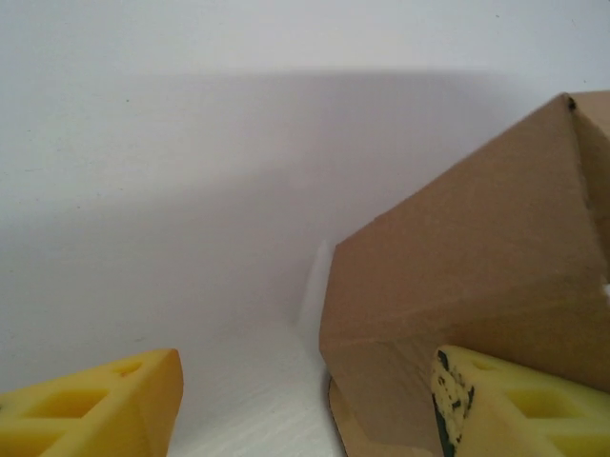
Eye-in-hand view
I need to know if the point at [500, 225] is closer than 0.17 m to the camera.
=> yes
Depth comparison between the point at [358, 264] and the point at [479, 257]: which is farther?
=> point at [358, 264]
So how far away from us is the point at [323, 172] in this picture, in meters? Digits only.
=> 0.183
The point at [21, 162] — depth, in meters? Digits only.
=> 0.125
